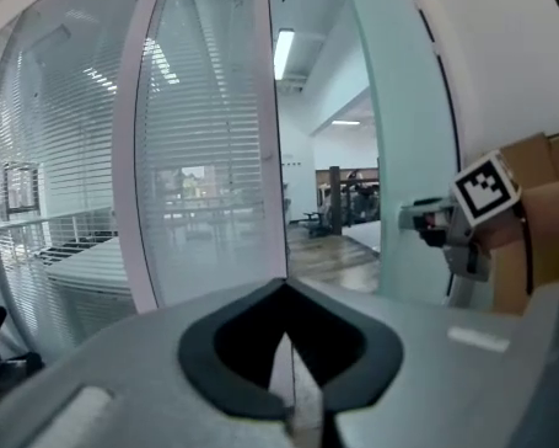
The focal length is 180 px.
(1) Need depth of point column 125, row 224 from the camera.
Solution: 44.0 centimeters
(2) What distance is point column 117, row 245 from the camera at?
Solution: 45.5 centimeters
(3) Along the viewing direction, how far away is point column 338, row 30?
Solution: 160.9 centimeters
